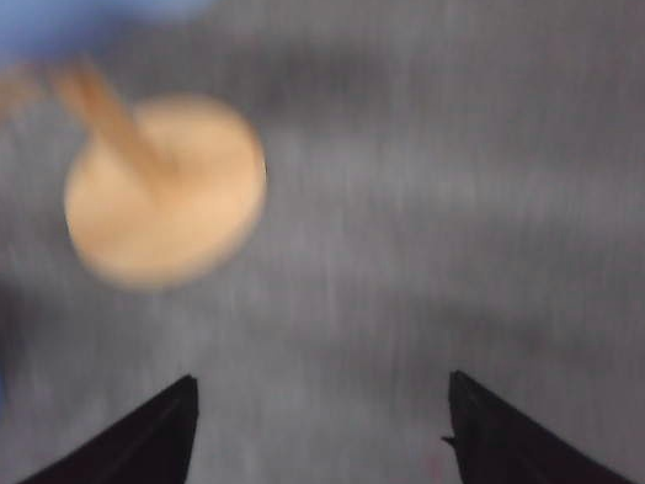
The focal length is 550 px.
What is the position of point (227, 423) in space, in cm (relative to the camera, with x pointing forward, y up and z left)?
(32.5, -10.7, 5.6)

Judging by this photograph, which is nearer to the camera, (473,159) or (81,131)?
(473,159)

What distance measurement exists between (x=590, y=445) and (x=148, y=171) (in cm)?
30.1

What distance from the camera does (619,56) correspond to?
39.6cm

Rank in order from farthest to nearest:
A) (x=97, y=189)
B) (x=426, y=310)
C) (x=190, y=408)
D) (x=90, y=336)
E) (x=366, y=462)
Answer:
1. (x=97, y=189)
2. (x=90, y=336)
3. (x=426, y=310)
4. (x=366, y=462)
5. (x=190, y=408)

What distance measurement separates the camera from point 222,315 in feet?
1.18

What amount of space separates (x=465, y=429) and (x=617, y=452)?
0.721 feet

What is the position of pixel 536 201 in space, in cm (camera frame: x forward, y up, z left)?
(35.5, 2.6, -13.5)

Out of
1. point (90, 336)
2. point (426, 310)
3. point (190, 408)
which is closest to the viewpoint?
point (190, 408)

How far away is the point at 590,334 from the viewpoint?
1.016 ft

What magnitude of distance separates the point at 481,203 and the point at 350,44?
0.18 meters

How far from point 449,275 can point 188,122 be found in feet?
0.76

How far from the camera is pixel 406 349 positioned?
325 mm

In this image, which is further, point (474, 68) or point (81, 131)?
point (81, 131)

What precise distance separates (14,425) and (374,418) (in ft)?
0.75

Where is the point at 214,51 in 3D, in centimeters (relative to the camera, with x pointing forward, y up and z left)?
(48.3, 16.3, 9.2)

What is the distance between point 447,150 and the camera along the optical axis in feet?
1.27

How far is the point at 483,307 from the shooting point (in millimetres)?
328

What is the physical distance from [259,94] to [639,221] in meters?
0.28

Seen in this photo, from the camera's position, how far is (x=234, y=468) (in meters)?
0.31

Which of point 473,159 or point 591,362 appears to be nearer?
point 591,362

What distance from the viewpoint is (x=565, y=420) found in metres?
0.29

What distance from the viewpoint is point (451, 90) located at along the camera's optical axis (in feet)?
1.35
